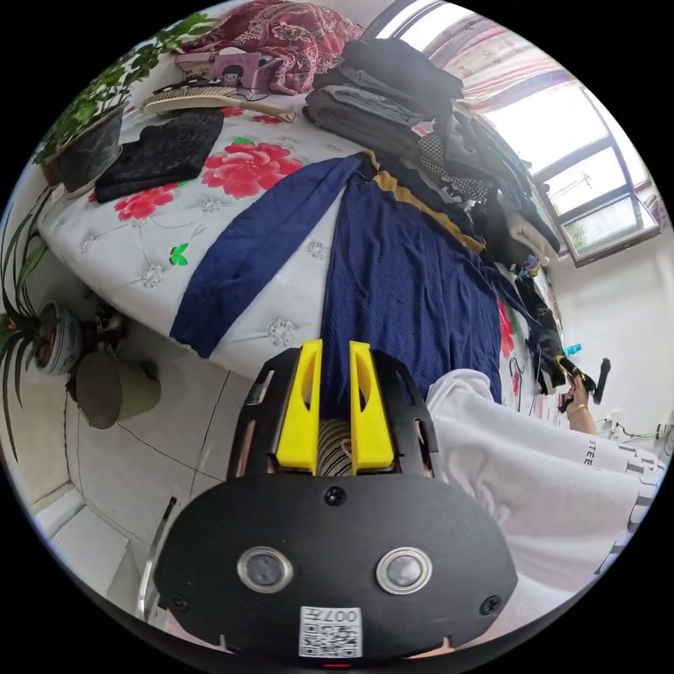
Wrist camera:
### Range to pixel <345, 309>? Use millimetres. A rough figure will do. Tell me briefly.
The camera is 240 mm from pixel <345, 309>.

### Is pixel <351, 305> more distant from the camera than 400 mm? Write 1 for yes and 0 for no.
0

### Compute the depth of pixel <389, 267> in camera coordinates. Use millimetres. A rough figure will do. Tell me briefly.
Somewhere near 292 mm.

### What depth would a depth sensor at the camera report for pixel <448, 318>? Use millimetres. A rough figure will do. Tell me briefly.
327 mm, roughly.

### What is the distance between the camera and pixel <302, 423>? Use millimetres. A rough figure will do. Tell me briefly.
72 mm.

### How far into the scene is pixel <235, 239>, counting from the camera? Use millimetres. A rough figure will do. Tell me briefly.
201 mm.

### Determine whether pixel <492, 385> is positioned at a distance of less than 700 mm from the camera. Write 1 for yes and 0 for no.
1

